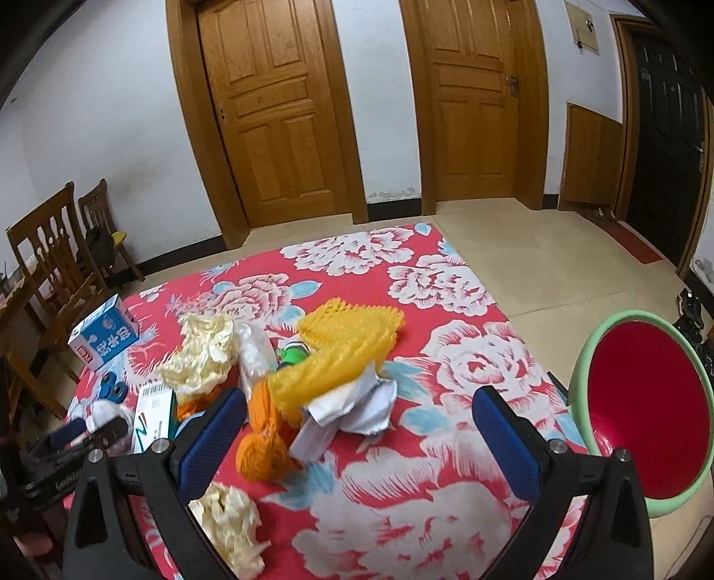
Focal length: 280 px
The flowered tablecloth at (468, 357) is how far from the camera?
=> Depth: 206 mm.
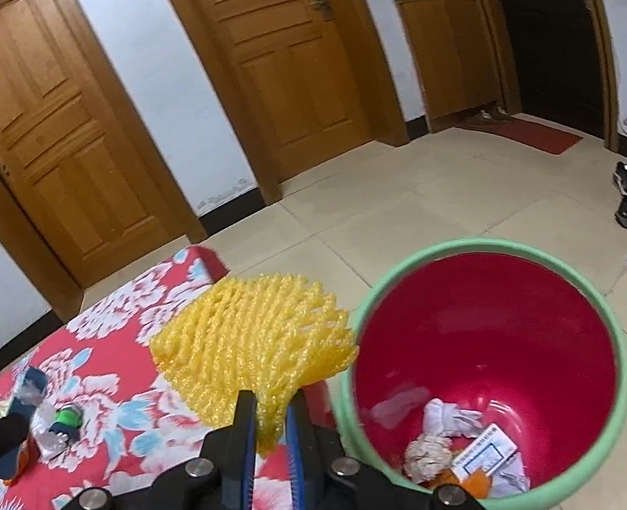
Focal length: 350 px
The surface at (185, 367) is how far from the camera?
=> Depth: 124 mm.
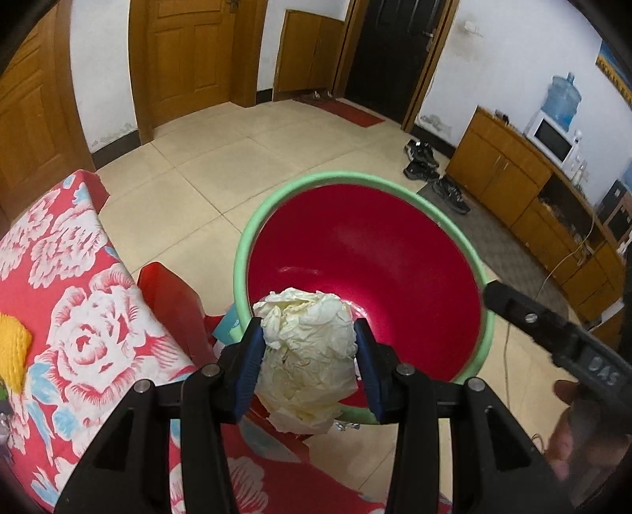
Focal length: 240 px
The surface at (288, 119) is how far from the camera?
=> Depth: 1559 mm.
